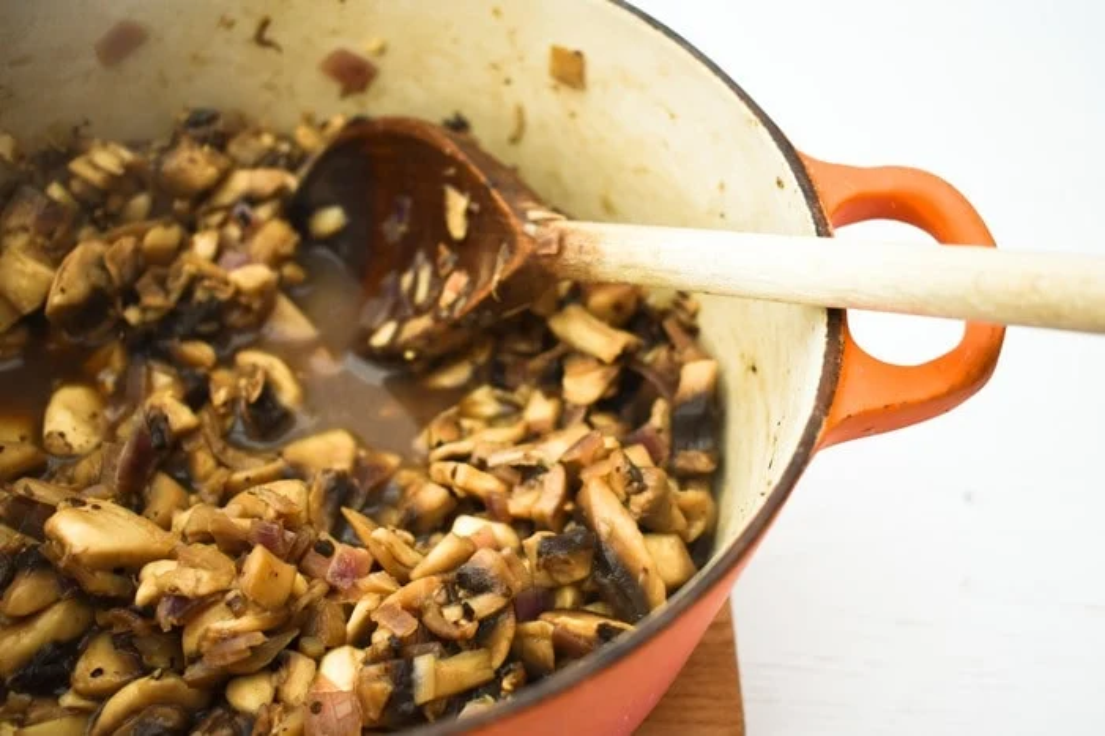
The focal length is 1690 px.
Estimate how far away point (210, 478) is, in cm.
59.0
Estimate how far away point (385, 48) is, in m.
0.652
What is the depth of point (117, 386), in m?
0.623
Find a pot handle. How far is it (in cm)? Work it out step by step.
Location: (866, 372)
Edges: (897, 167), (907, 426)
Size in the image = √((907 - 897)² + (426 - 167)²) = 259 px
Actual size ≈ 7.4 cm
Distance = focal length × actual size / size in the image = 1690 × 7.4 / 259 = 48.3 cm
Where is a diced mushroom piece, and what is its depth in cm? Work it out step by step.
Location: (621, 552)
Edges: (591, 479), (647, 612)
Size in the image = √((647 - 591)² + (612 - 479)²) = 144 px
Actual size ≈ 4.4 cm
Distance = focal length × actual size / size in the image = 1690 × 4.4 / 144 = 51.6 cm
